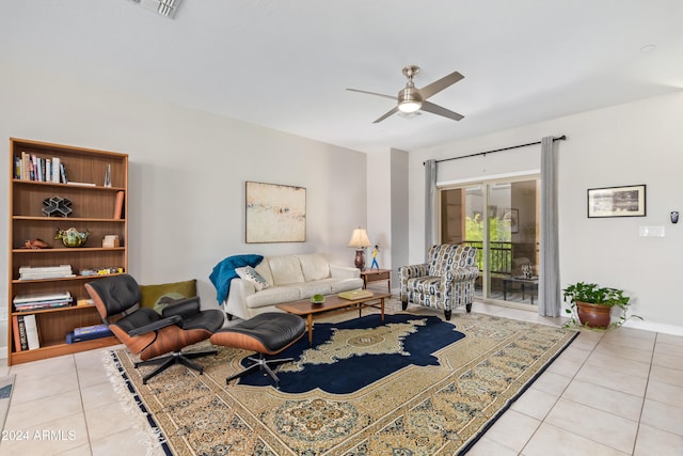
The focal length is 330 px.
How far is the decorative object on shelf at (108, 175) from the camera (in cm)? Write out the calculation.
Edge pixels: (108, 163), (108, 187)
Actual size ~ 26.3 cm
Size in pixels = 187 - 163 = 24 px
Depth = focal length * actual size / size in pixels = 330 * 26.3 / 24 = 361.6 cm
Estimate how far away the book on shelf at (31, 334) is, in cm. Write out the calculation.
Edge pixels: (28, 314), (35, 349)
Actual size ~ 33.6 cm
Size in pixels = sqrt((35 - 28)**2 + (349 - 314)**2) = 36 px
Depth = focal length * actual size / size in pixels = 330 * 33.6 / 36 = 308.0 cm
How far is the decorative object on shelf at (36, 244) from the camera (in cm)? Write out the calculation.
Edge pixels: (24, 246), (51, 246)
Actual size ~ 26.1 cm
Size in pixels = 51 - 24 = 27 px
Depth = focal length * actual size / size in pixels = 330 * 26.1 / 27 = 319.0 cm
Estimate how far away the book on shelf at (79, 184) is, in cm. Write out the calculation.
Edge pixels: (66, 183), (96, 185)
Actual size ~ 30.4 cm
Size in pixels = sqrt((96 - 66)**2 + (185 - 183)**2) = 30 px
Depth = focal length * actual size / size in pixels = 330 * 30.4 / 30 = 334.4 cm
